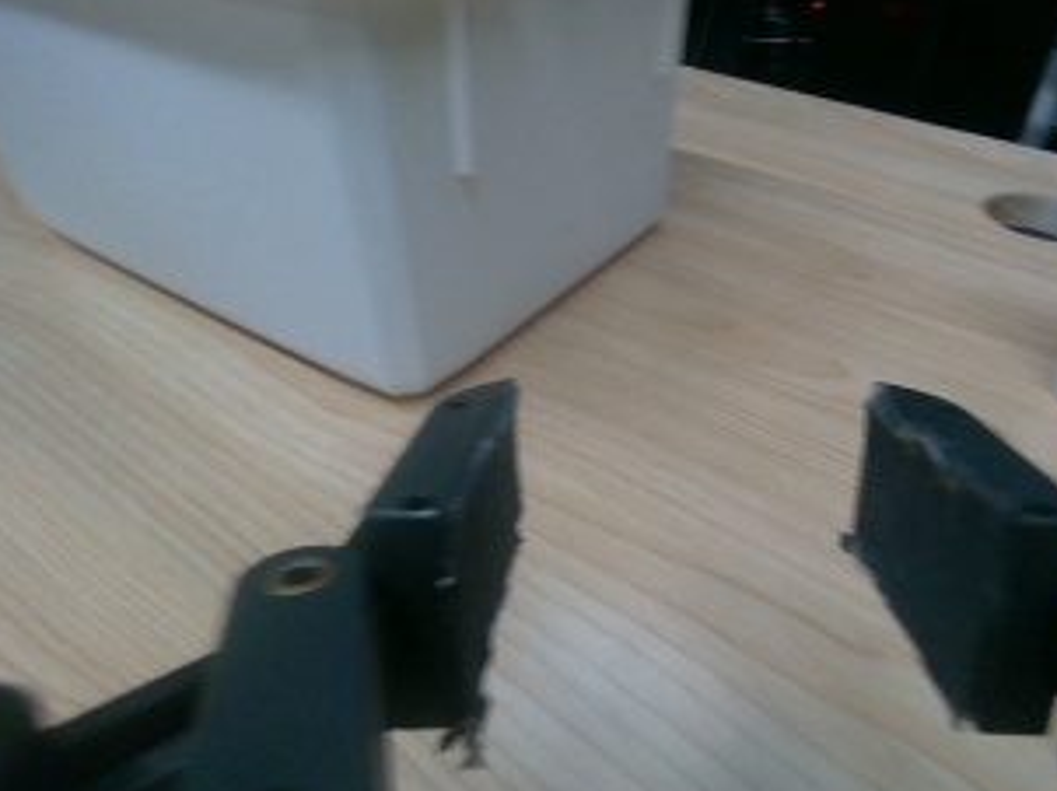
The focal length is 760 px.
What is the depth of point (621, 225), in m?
0.287
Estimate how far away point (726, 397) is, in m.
0.238
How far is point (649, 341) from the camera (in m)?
0.260
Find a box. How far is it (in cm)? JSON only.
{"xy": [362, 159], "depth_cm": 17.6}
